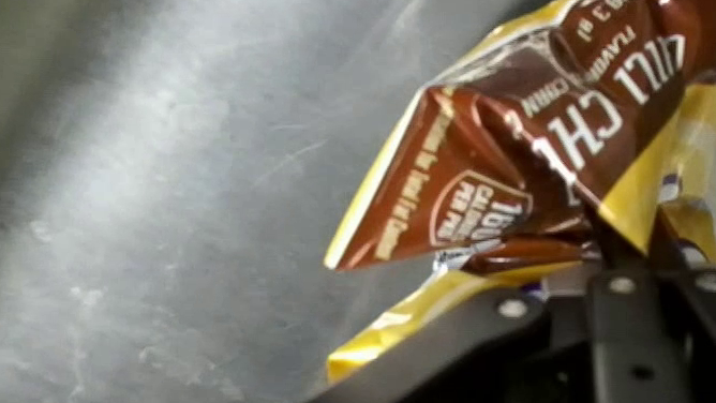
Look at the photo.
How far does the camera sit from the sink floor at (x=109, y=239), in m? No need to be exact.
0.25 meters.
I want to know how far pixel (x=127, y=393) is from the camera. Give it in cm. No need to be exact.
29 centimeters.
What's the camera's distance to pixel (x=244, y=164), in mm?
233 millimeters.
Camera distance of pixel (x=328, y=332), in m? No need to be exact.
0.27 meters.
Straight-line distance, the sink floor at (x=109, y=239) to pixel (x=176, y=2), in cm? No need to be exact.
8 centimeters.
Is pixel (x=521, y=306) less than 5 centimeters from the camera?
No.
